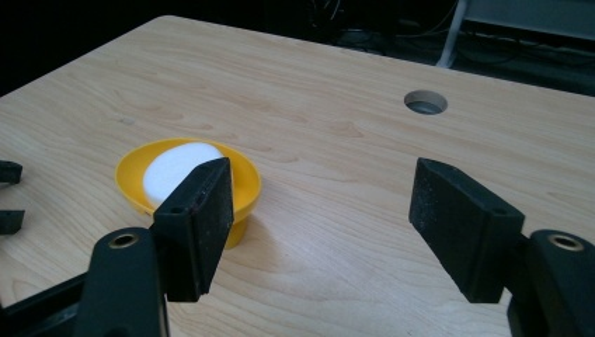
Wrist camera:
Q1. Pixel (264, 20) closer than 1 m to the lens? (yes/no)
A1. no

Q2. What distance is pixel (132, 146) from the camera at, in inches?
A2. 13.7 in

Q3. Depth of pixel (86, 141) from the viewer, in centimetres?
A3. 36.2 cm

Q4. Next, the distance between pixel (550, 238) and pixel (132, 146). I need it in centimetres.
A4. 37.6 cm

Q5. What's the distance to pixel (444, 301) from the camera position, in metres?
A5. 0.213 m

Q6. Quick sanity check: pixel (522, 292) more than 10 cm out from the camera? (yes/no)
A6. no

